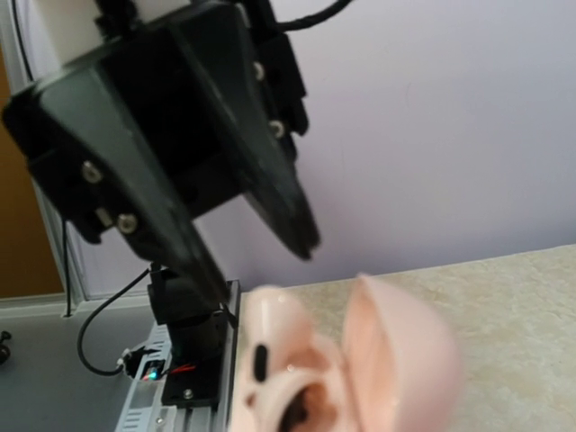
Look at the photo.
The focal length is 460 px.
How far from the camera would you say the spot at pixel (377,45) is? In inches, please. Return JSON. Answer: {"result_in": 27.1}
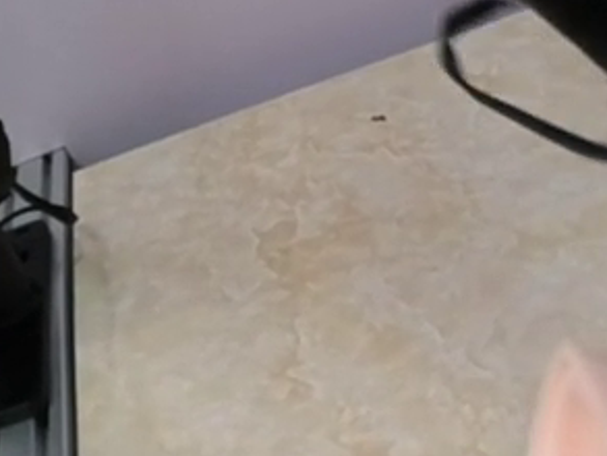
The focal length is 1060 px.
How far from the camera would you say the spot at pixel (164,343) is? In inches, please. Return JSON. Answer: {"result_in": 23.2}
